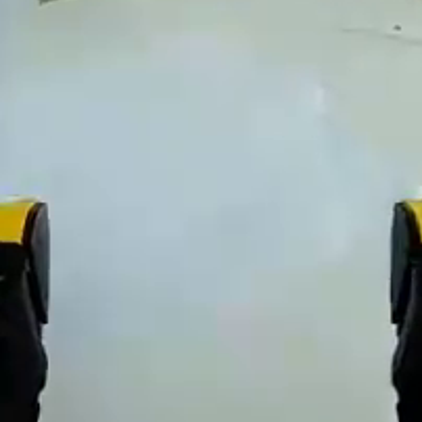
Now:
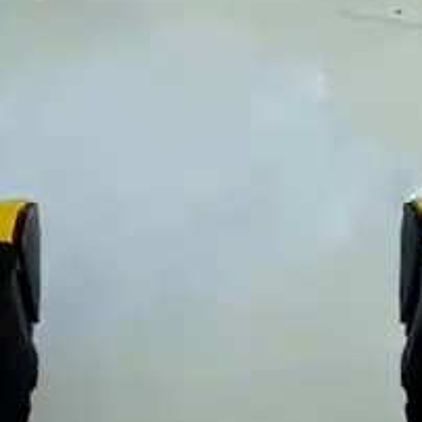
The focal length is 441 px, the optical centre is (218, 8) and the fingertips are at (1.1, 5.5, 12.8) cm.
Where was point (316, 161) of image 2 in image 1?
[316, 173]
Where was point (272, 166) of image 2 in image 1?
[274, 178]
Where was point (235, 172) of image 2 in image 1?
[238, 183]
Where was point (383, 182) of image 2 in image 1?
[380, 192]
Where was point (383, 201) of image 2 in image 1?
[379, 209]
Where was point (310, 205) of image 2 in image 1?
[310, 215]
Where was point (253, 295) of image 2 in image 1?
[256, 300]
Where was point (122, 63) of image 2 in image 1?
[129, 78]
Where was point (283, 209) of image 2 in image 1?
[284, 219]
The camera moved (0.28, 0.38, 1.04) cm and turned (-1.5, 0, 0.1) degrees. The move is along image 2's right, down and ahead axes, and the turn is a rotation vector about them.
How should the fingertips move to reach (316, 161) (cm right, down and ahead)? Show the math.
Same point in image 1: (316, 173)
Lens distortion: too large to triangulate
Depth by eye ≈ 22.0 cm
Right of the camera ≈ 5.2 cm
Down from the camera ≈ 8.1 cm
Offset = (right, down, depth) - fingertips = (5.2, 8.1, 22.0) - (1.1, 5.5, 12.8) = (4.1, 2.6, 9.2) cm
Between the fingers? no
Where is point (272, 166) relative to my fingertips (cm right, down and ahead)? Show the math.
Same point in image 1: (274, 178)
Lens distortion: too large to triangulate
Depth by eye ≈ 21.9 cm
Right of the camera ≈ 2.8 cm
Down from the camera ≈ 8.2 cm
Offset = (right, down, depth) - fingertips = (2.8, 8.2, 21.9) - (1.1, 5.5, 12.8) = (1.7, 2.7, 9.1) cm
Between the fingers? no
